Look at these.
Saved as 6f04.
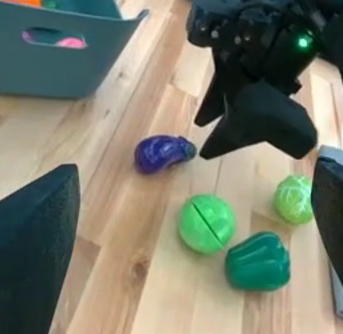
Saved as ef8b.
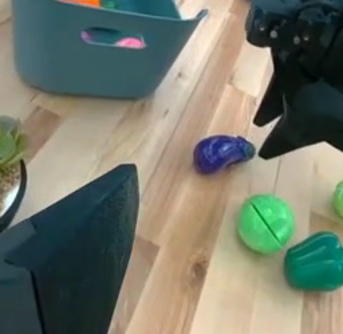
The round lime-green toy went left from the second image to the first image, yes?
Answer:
yes
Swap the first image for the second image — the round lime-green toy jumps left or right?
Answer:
right
